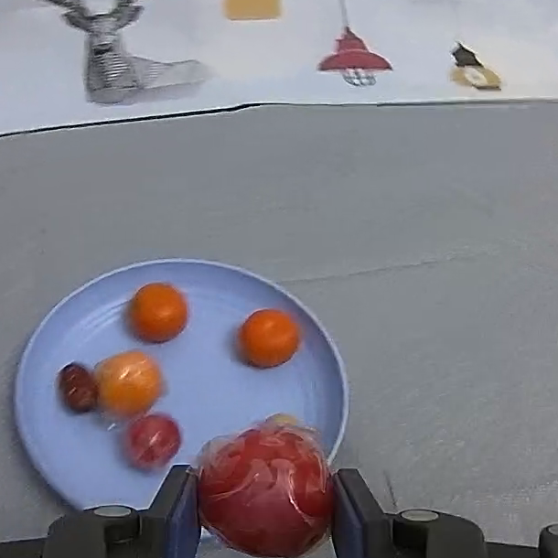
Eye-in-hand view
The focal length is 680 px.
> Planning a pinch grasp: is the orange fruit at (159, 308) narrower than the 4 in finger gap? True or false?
True.
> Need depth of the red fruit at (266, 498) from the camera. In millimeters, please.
~141 mm.
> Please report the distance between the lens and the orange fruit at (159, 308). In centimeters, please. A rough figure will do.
~43 cm.
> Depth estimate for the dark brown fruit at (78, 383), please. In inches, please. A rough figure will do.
~16 in.
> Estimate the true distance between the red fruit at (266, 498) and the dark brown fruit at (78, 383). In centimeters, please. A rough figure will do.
~28 cm.
